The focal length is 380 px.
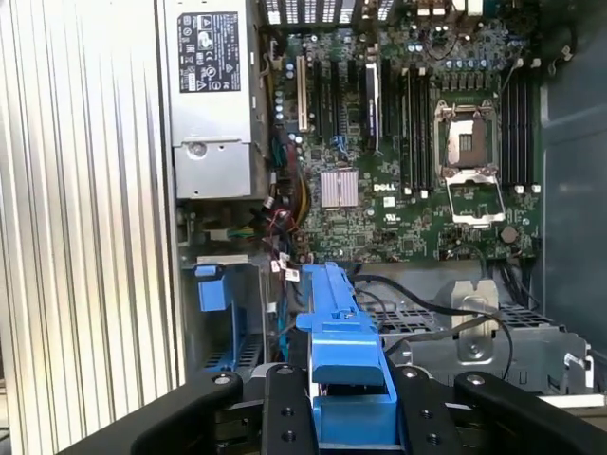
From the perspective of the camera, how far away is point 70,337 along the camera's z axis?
0.500 m

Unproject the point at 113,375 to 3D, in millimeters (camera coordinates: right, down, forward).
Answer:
(-255, 192, 500)

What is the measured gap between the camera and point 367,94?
1.270 ft

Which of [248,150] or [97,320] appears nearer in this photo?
[248,150]

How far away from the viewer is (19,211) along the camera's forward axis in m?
0.501

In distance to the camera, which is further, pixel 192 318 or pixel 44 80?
pixel 44 80

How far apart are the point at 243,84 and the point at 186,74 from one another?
0.048m

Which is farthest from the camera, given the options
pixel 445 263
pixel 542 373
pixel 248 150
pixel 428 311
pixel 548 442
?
pixel 445 263

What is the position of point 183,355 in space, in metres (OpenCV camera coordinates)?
(-0.103, 0.107, 0.324)

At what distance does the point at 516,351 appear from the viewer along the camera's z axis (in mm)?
386

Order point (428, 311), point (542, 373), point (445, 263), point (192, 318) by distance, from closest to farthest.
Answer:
point (192, 318)
point (542, 373)
point (428, 311)
point (445, 263)

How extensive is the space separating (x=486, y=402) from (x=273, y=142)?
14.21 inches

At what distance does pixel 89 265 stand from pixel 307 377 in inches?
19.02

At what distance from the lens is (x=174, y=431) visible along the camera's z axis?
9.0 centimetres

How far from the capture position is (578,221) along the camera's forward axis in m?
0.402

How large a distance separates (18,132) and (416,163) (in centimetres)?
51.5

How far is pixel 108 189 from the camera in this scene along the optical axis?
489 millimetres

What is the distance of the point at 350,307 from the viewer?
144 millimetres

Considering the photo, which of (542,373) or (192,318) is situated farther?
(542,373)

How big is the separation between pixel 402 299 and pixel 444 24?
339mm

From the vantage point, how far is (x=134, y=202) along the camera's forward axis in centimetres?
49.1

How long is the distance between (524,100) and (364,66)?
21.5 cm

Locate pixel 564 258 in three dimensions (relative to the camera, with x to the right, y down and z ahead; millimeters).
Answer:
(299, 29, 424)
